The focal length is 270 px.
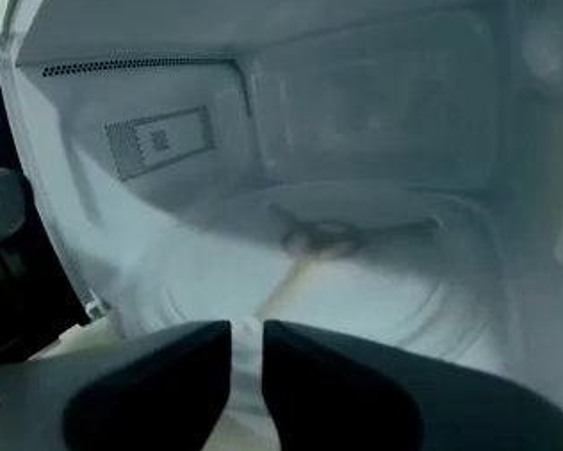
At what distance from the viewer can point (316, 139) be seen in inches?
12.98

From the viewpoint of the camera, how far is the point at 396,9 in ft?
0.64

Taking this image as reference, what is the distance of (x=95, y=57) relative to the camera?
0.16 m

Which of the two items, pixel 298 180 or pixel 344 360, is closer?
pixel 344 360

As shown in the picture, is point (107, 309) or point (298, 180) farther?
point (298, 180)

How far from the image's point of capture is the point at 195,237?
0.792ft

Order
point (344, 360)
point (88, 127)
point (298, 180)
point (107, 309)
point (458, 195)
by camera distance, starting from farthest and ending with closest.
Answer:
1. point (298, 180)
2. point (458, 195)
3. point (107, 309)
4. point (88, 127)
5. point (344, 360)

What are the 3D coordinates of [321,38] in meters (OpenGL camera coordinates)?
(0.051, 0.209, -0.261)

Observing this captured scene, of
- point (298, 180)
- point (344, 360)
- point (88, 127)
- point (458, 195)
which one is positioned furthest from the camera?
point (298, 180)

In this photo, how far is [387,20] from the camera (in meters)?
0.22

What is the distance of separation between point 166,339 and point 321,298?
0.330 feet

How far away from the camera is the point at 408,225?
0.22 m

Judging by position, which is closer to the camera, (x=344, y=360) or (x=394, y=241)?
(x=344, y=360)

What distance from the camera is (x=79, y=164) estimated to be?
0.565 ft

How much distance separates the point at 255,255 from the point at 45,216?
0.549 ft

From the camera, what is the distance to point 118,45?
157 mm

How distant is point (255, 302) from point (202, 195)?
17.9 centimetres

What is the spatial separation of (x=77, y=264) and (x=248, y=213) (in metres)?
0.17

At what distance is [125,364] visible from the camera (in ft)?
0.19

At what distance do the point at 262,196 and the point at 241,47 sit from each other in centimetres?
18.0

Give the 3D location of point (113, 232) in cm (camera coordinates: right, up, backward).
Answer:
(-14.6, -0.9, -20.8)

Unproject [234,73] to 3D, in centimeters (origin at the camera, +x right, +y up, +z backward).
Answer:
(-5.7, 19.2, -30.4)

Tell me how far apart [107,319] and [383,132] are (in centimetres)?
33.8
